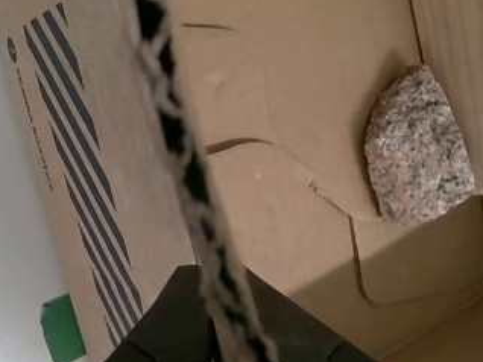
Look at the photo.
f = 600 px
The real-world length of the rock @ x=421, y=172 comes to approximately 62 mm.
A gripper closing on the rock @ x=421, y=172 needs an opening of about 40 mm.
